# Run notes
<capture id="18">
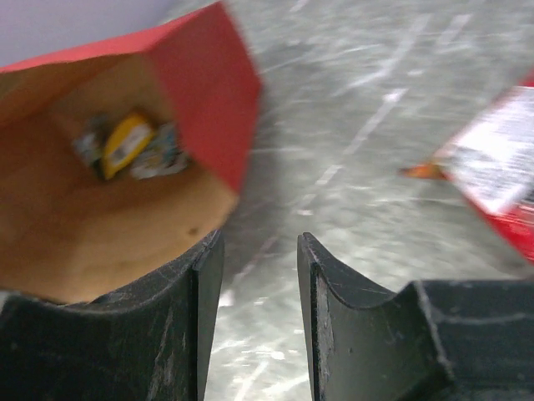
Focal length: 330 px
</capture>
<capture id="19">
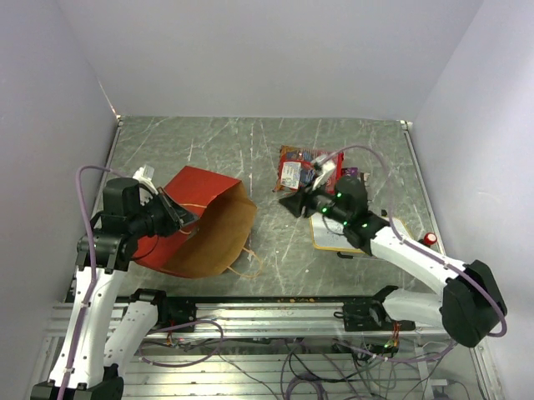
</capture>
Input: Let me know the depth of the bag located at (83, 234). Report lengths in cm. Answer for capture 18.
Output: Approx. 40.8 centimeters.
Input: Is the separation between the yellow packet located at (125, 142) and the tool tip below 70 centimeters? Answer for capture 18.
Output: Yes.
